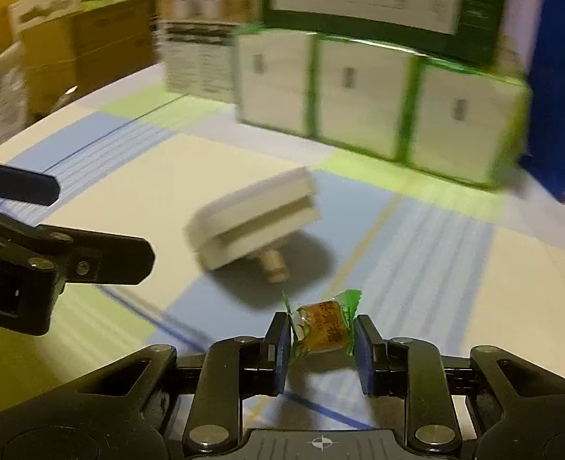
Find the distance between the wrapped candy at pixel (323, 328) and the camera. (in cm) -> About 14.0 cm.
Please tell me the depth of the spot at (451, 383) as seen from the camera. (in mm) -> About 82 mm.
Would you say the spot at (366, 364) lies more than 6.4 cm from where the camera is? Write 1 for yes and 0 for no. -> 1
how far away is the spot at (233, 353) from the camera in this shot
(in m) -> The spot at (233, 353) sits about 0.088 m away.
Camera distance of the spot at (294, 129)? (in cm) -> Roughly 34.2 cm.
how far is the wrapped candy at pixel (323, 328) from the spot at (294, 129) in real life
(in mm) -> roughly 239 mm
